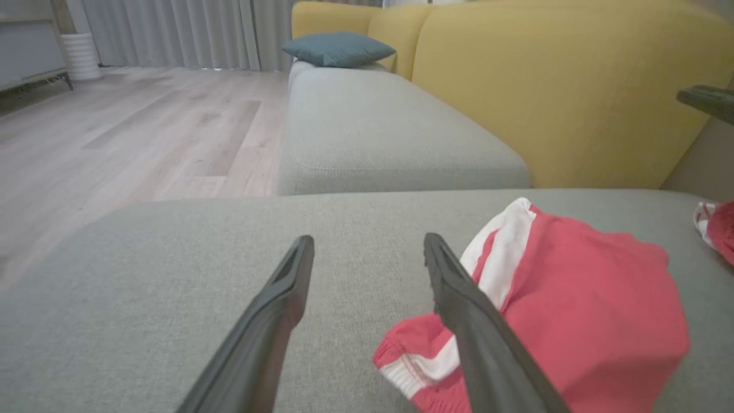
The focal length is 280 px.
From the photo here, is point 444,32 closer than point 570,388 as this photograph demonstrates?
No

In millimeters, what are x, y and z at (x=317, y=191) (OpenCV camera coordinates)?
(-93, -51, 527)

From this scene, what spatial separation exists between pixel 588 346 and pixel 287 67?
12.067 feet

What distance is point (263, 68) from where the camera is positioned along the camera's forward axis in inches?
124.22

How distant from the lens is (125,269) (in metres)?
0.249

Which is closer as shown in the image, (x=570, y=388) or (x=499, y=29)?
(x=570, y=388)

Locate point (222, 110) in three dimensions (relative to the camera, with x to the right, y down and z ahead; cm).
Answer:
(-94.5, -71.1, 181.6)

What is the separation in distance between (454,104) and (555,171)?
52.4cm

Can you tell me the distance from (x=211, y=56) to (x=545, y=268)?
378.5 centimetres

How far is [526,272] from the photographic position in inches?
8.66

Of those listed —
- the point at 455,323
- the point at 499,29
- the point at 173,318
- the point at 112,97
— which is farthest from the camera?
the point at 112,97

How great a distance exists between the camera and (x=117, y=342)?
0.191m

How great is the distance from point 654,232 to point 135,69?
13.191 ft

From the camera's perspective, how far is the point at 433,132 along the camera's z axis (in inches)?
25.37

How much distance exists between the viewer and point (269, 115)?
1.816 meters

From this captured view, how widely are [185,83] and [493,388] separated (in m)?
3.085

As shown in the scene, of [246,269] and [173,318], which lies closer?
[173,318]

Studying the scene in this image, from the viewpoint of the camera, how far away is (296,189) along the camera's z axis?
537mm

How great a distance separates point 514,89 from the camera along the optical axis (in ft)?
2.389

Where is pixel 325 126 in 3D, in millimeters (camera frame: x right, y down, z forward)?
(-95, -213, 641)

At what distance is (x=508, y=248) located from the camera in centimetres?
22.8

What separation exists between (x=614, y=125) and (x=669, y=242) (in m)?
0.307

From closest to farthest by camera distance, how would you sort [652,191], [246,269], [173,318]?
[173,318], [246,269], [652,191]
